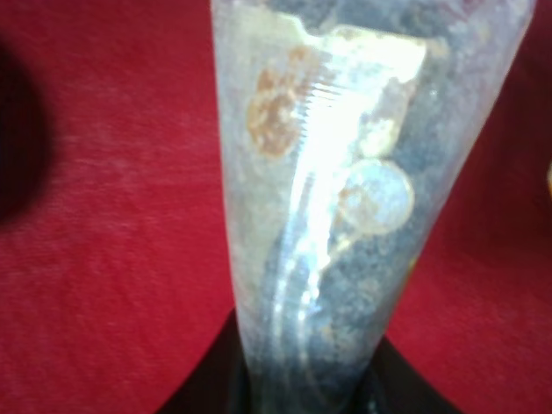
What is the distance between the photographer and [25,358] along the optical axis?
0.29m

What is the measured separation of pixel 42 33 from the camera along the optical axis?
255 millimetres

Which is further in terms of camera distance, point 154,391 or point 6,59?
point 154,391

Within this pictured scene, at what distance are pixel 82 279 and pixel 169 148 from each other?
0.09m

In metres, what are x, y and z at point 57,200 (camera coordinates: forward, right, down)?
(0.274, -0.111, -0.003)

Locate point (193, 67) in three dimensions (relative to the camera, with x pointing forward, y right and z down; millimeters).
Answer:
(256, -39, -67)

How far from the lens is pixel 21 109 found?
0.26 metres

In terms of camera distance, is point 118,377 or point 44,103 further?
point 118,377

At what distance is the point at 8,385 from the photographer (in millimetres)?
298

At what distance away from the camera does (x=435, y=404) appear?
2.91 inches

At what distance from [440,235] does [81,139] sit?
18.6 centimetres

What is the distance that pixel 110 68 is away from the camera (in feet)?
0.84

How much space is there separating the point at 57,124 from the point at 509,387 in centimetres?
27.3

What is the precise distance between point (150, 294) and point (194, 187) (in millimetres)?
63

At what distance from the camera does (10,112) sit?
0.867 ft

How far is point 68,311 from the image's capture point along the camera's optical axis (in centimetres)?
28.7
